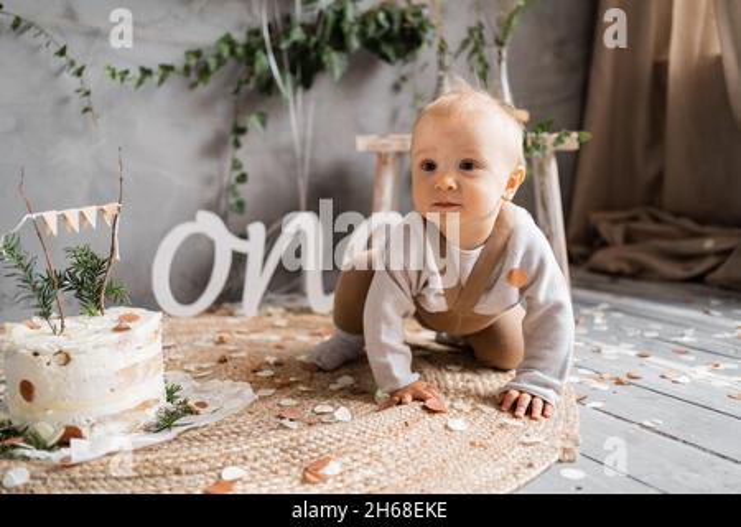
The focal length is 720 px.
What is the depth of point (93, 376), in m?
1.08
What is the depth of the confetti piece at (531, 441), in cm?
112.7
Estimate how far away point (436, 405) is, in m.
1.24
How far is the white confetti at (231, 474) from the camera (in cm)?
100.8
